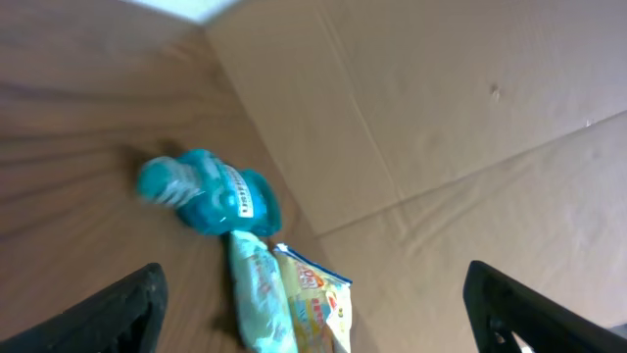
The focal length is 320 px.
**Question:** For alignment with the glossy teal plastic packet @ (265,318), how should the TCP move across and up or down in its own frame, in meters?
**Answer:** left 0.038, down 0.145

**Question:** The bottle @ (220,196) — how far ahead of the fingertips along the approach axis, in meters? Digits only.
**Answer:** 0.168

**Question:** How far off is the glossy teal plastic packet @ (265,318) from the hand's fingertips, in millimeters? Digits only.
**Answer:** 190

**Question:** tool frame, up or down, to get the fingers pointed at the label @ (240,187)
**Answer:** down

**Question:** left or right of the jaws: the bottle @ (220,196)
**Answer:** left

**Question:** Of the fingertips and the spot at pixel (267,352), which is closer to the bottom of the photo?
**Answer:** the spot at pixel (267,352)

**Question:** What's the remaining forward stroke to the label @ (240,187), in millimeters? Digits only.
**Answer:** 191

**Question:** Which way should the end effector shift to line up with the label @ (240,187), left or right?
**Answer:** left

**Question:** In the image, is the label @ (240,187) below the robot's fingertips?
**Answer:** no

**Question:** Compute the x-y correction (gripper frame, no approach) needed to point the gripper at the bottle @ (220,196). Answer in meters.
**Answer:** left 0.078, down 0.059

